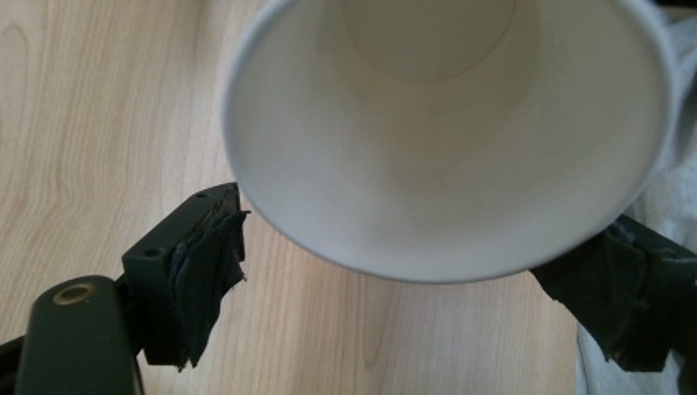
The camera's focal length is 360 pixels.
Which of the surface at <226, 361> and the surface at <198, 321> is at the front, depth-wise?
a: the surface at <226, 361>
b: the surface at <198, 321>
b
what depth is the surface at <594, 379> at
a: 22.6 cm
b: 10.9 cm
a
Give the depth of the surface at <280, 288> relative to the camera.
a: 10.4 cm
b: 36.4 cm
c: 19.5 cm
d: 5.6 cm
c
